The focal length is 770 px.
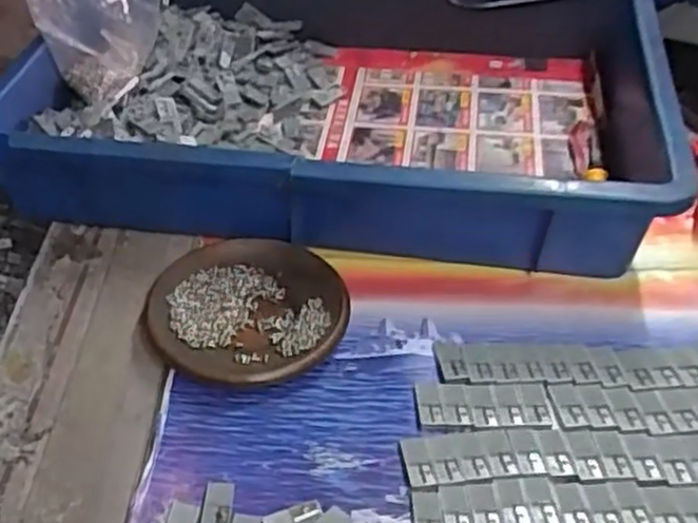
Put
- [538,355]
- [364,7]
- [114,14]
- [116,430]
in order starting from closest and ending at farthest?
[116,430] < [538,355] < [114,14] < [364,7]

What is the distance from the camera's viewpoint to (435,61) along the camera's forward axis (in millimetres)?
673

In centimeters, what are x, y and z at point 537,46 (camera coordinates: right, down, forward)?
(15.1, -17.4, 66.3)

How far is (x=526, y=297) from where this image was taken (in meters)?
0.47

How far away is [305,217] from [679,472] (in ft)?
0.79

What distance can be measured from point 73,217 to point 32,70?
124mm

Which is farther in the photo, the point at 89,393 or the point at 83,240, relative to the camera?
the point at 83,240

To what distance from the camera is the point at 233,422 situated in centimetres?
39.8

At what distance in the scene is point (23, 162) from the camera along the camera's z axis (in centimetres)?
45.6

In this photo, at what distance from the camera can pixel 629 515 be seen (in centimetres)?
36.2

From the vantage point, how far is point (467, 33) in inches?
26.22

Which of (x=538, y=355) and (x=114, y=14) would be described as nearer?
(x=538, y=355)

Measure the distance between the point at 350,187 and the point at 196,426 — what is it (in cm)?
15.8

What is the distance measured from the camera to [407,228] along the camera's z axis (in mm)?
466

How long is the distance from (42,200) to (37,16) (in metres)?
0.15

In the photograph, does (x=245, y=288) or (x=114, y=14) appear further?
(x=114, y=14)

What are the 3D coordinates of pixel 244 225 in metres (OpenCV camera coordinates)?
(-0.067, -0.023, 0.487)

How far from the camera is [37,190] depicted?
0.48 m

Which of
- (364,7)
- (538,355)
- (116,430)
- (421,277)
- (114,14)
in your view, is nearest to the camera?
(116,430)

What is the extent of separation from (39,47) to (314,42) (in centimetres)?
23.8

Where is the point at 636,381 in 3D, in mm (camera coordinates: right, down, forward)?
(150, 64, 422)

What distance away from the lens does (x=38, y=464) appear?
1.232 feet

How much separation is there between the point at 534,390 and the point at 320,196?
0.524ft
